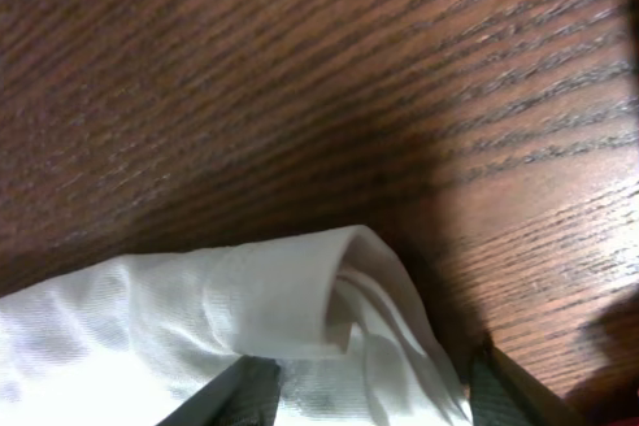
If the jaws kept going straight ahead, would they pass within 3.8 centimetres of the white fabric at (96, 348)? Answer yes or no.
no

